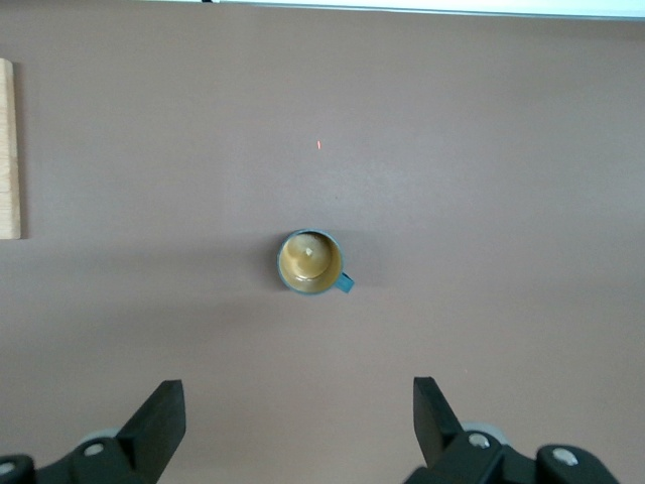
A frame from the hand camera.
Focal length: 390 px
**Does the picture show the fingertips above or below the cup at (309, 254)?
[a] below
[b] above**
[a]

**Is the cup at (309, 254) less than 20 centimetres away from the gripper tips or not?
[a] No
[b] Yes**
[a]

